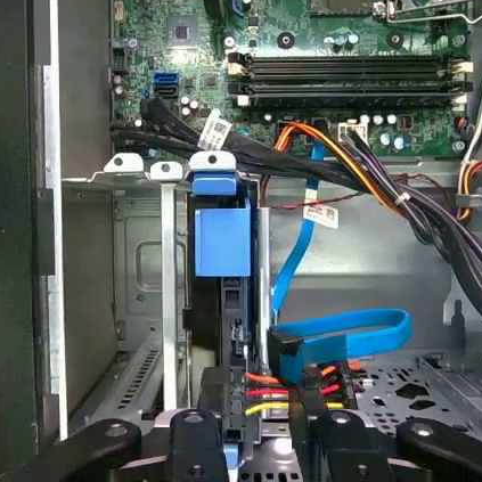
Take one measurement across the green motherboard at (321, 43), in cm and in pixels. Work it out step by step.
Actual size ~ 24.6 cm
Endpoints: (112, 39), (467, 47)
Apparent size = sqrt((467 - 112)**2 + (47 - 39)**2) = 355 px
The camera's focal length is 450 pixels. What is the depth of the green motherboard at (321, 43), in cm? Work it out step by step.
Distance from the camera = focal length * actual size / apparent size = 450 * 24.6 / 355 = 31.2 cm
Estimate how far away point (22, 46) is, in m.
0.157
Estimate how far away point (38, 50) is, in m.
0.162
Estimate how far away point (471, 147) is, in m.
0.301
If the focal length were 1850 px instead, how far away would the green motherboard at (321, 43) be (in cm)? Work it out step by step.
Distance from the camera = focal length * actual size / apparent size = 1850 * 24.6 / 355 = 128.2 cm
